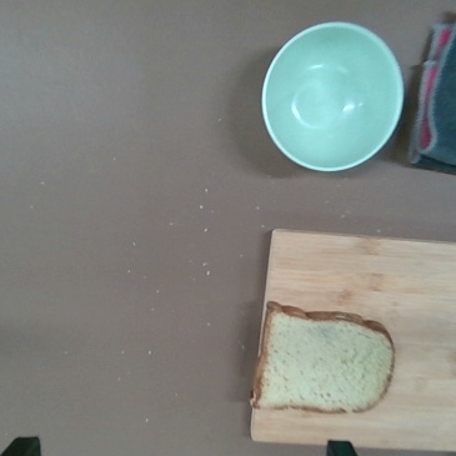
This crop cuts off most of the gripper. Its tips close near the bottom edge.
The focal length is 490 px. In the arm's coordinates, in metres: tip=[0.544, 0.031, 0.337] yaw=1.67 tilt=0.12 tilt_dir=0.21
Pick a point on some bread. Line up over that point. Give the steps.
Bread: pixel (326, 361)
Going straight down, the gripper lands at: (201, 256)
Offset right in the picture ≈ 0.127 m
Offset up in the picture ≈ -0.107 m
Picture right, in the arm's axes = (cos(yaw), sin(yaw)) = (cos(1.67), sin(1.67)) = (-0.099, 0.995)
Picture up, in the arm's axes = (-sin(yaw), cos(yaw)) = (-0.995, -0.099)
Move = offset right * picture right + offset up * picture up = 0.127 * (-0.099, 0.995) + (-0.107) * (-0.995, -0.099) = (0.094, 0.137) m
Goal = tip + move = (0.544, 0.031) + (0.094, 0.137) = (0.638, 0.168) m
Length of the move = sqrt(0.094^2 + 0.137^2) = 0.166 m
Lined up before moving (within 0.02 m)? 0.166 >= 0.02, so no
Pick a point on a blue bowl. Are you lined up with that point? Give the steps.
Blue bowl: pixel (332, 91)
Going straight down, the gripper lands at: (201, 256)
Offset right in the picture ≈ 0.124 m
Offset up in the picture ≈ 0.157 m
Picture right, in the arm's axes = (cos(yaw), sin(yaw)) = (cos(1.67), sin(1.67)) = (-0.099, 0.995)
Picture up, in the arm's axes = (-sin(yaw), cos(yaw)) = (-0.995, -0.099)
Move = offset right * picture right + offset up * picture up = 0.124 * (-0.099, 0.995) + 0.157 * (-0.995, -0.099) = (-0.168, 0.108) m
Goal = tip + move = (0.544, 0.031) + (-0.168, 0.108) = (0.376, 0.139) m
Length of the move = sqrt((-0.168)^2 + 0.108^2) = 0.200 m
Lined up (within 0.02 m)? 0.200 >= 0.02, so no
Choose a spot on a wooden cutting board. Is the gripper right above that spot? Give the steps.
Wooden cutting board: pixel (405, 285)
Going straight down, the gripper lands at: (201, 256)
Offset right in the picture ≈ 0.208 m
Offset up in the picture ≈ -0.031 m
Picture right, in the arm's axes = (cos(yaw), sin(yaw)) = (cos(1.67), sin(1.67)) = (-0.099, 0.995)
Picture up, in the arm's axes = (-sin(yaw), cos(yaw)) = (-0.995, -0.099)
Move = offset right * picture right + offset up * picture up = 0.208 * (-0.099, 0.995) + (-0.031) * (-0.995, -0.099) = (0.010, 0.210) m
Goal = tip + move = (0.544, 0.031) + (0.010, 0.210) = (0.554, 0.241) m
Length of the move = sqrt(0.010^2 + 0.210^2) = 0.210 m
Lined up (within 0.02 m)? 0.210 >= 0.02, so no
